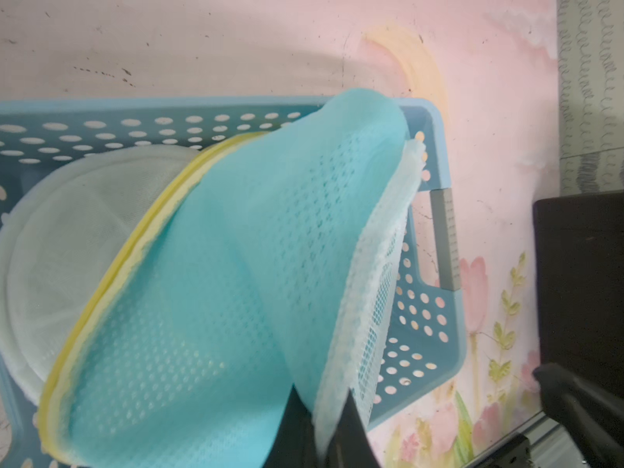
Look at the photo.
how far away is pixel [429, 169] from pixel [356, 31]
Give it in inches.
Approx. 6.4 inches.

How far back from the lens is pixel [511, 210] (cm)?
Approx. 38.1 centimetres.

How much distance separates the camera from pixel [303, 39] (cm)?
Approx. 24.3 centimetres.

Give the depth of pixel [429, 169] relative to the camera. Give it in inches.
Approx. 8.3 inches.

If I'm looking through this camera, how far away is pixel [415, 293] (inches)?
Approx. 9.8 inches.

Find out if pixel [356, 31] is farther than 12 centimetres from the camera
Yep.

